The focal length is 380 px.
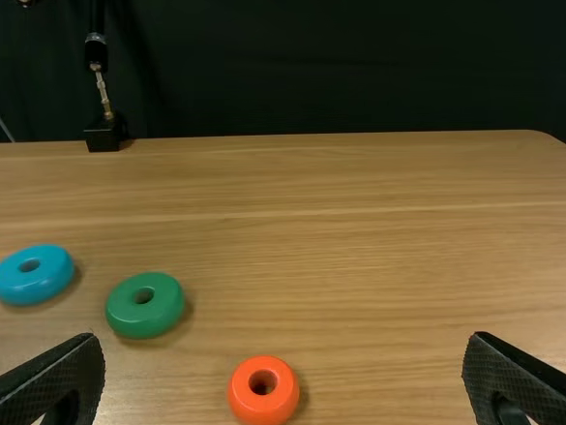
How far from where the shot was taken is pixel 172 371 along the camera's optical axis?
25.3cm

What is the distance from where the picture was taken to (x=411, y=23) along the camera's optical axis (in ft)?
1.983

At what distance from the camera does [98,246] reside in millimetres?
369

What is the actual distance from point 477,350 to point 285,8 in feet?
2.029

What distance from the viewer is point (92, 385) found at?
0.295ft

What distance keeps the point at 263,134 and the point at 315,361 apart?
1.667ft

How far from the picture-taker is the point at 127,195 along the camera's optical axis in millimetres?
452

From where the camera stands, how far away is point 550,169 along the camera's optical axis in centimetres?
50.3

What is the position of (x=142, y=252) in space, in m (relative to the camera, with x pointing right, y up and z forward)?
(-0.136, -0.039, 0.361)

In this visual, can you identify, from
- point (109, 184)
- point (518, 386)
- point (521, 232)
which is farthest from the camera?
point (109, 184)

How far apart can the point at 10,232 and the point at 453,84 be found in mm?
686

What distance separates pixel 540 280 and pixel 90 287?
392 millimetres

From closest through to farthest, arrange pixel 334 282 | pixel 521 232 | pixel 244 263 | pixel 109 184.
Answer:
pixel 334 282 → pixel 244 263 → pixel 521 232 → pixel 109 184

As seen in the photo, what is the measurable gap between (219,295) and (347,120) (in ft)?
1.556

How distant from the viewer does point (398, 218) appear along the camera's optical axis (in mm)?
408

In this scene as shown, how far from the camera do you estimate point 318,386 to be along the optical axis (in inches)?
9.57

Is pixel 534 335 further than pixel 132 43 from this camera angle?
No

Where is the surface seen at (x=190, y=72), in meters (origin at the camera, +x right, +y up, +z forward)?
(-0.159, 0.240, 0.641)

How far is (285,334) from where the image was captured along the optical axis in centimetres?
27.9

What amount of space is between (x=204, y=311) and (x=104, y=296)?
0.090 metres

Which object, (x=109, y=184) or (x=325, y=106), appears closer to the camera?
(x=109, y=184)

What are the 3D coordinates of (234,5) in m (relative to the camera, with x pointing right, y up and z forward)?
(-0.076, 0.326, 0.591)

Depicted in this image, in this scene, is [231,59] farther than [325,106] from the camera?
No
